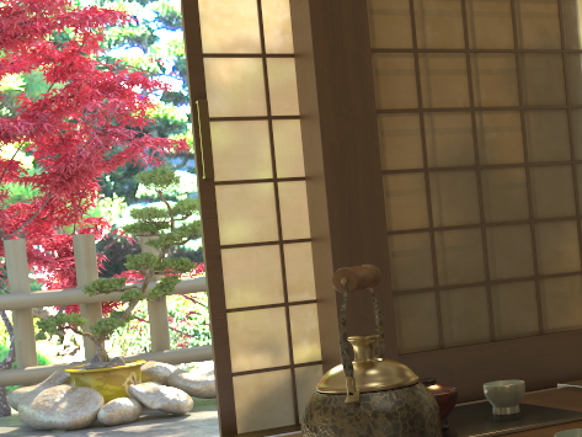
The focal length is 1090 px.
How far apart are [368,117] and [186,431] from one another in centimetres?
179

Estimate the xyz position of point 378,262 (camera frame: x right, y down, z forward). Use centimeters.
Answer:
(35, 18, 433)

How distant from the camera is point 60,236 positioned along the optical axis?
311 inches

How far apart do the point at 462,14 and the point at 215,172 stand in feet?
4.22

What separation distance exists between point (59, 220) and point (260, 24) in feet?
11.9

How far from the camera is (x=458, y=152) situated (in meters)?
4.61

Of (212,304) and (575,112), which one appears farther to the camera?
(575,112)

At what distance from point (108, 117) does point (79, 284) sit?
109 centimetres

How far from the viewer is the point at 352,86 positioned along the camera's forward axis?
4.34 metres

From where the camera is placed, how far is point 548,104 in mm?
4808

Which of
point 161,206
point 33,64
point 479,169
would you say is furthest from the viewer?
point 161,206

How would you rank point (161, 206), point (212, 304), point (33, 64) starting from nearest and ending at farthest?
point (212, 304)
point (33, 64)
point (161, 206)

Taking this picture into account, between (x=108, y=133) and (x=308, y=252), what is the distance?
2.97 meters

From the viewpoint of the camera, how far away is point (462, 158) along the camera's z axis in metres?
4.62

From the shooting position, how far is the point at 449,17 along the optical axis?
15.2ft

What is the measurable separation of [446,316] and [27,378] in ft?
9.53

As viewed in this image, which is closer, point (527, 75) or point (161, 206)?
point (527, 75)

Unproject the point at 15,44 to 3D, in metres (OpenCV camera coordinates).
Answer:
(-1.77, -1.12, 7.31)

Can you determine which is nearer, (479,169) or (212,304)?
(212,304)

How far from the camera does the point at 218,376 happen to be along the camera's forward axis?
167 inches

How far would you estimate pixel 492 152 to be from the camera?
4.68 meters

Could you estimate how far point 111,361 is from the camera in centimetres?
606

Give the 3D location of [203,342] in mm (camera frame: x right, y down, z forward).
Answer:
(-835, 1200, 10595)
